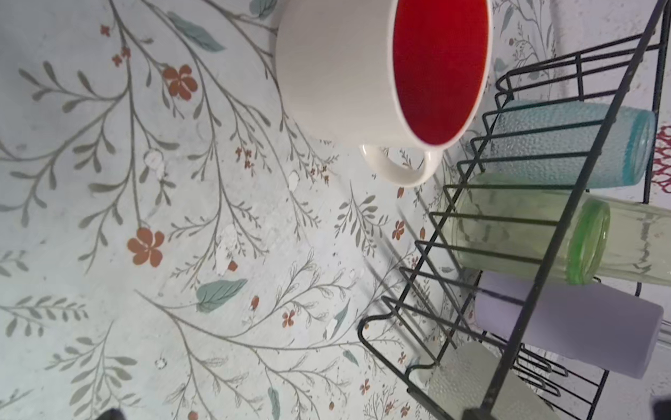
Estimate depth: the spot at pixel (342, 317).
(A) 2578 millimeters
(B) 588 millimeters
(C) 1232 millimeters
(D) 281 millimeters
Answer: D
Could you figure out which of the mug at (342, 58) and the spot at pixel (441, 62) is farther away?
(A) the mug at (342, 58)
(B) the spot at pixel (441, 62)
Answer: B
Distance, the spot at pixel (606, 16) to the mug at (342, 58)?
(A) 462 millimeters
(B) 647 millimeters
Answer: A
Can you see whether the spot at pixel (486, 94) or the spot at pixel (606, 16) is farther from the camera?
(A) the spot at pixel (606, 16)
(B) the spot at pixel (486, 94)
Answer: A
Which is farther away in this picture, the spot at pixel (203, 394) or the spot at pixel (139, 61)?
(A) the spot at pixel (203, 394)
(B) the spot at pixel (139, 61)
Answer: A
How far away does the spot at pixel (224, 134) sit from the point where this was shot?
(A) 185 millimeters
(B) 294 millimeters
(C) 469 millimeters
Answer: A
